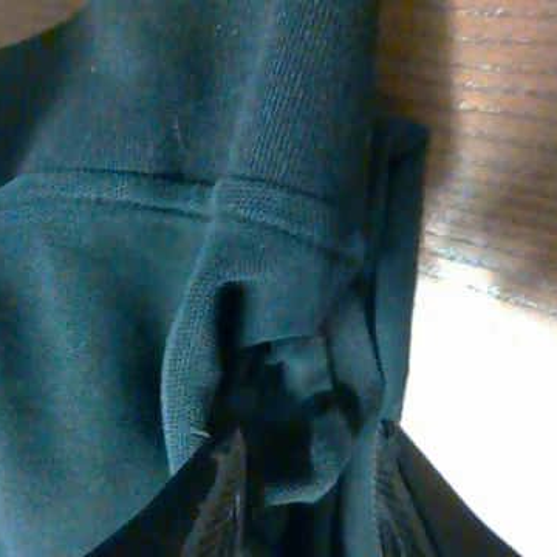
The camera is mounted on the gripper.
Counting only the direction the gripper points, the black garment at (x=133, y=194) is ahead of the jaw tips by 4 centimetres.
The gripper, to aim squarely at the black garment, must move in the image up.
